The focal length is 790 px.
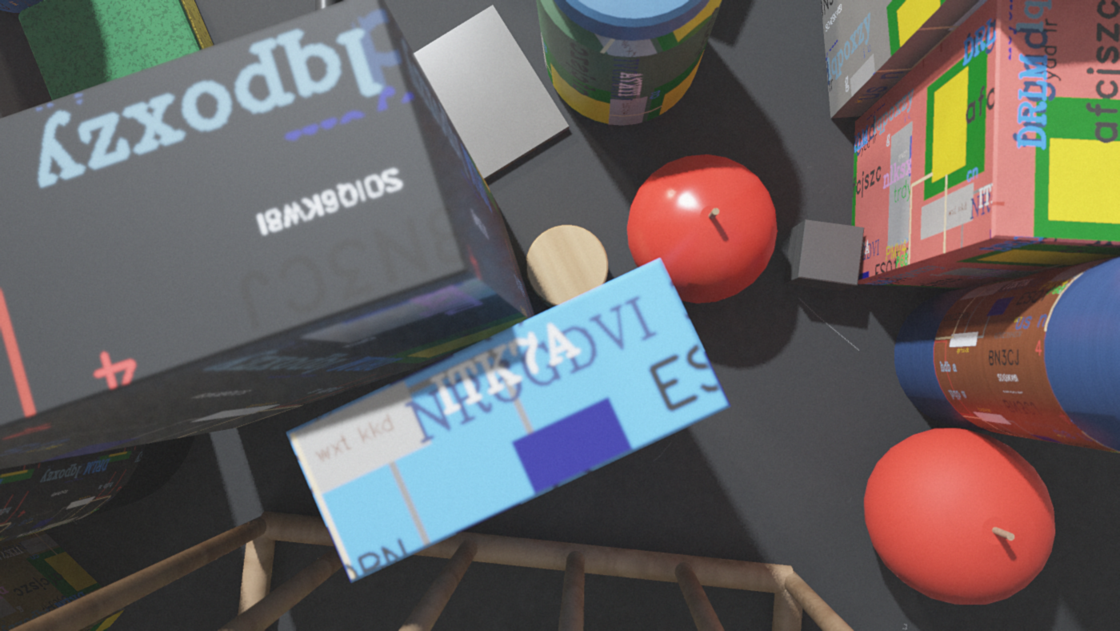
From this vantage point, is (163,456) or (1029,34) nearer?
(1029,34)

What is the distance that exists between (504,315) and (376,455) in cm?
9.5

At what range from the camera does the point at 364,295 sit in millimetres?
149

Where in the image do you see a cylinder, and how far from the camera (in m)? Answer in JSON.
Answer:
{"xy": [566, 264], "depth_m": 0.324}

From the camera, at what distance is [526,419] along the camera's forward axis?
0.17 meters

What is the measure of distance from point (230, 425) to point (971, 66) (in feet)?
1.01

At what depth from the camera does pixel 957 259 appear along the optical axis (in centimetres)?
26.8

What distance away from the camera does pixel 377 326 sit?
0.594 feet

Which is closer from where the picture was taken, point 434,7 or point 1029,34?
point 1029,34

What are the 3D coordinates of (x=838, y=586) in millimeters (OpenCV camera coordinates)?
(121, 118, 343)

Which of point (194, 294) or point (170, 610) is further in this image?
point (170, 610)

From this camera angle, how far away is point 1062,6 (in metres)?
0.23

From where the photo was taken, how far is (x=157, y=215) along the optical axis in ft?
0.50

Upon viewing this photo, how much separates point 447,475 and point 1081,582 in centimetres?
31.3

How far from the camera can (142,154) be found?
0.15 metres

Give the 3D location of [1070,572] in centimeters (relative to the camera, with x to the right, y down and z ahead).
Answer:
(22.1, 11.1, 34.0)

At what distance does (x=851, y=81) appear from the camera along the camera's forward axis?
0.33 meters

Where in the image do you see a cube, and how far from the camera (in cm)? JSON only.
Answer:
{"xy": [824, 255], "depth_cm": 32.8}

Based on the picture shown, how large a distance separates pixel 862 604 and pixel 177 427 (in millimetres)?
285
